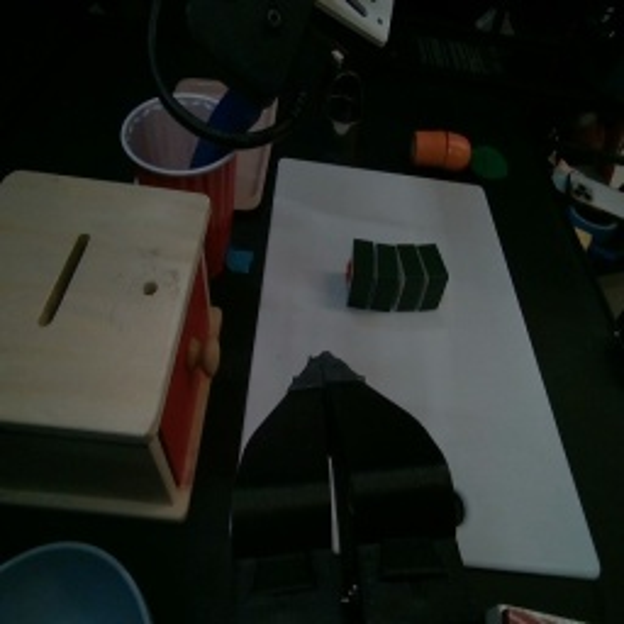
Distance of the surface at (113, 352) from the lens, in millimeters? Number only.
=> 220
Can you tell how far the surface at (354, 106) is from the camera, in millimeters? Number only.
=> 578
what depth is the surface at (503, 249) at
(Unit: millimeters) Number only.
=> 478
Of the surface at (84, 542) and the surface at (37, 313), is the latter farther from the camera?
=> No.
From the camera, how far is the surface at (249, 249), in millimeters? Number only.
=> 438
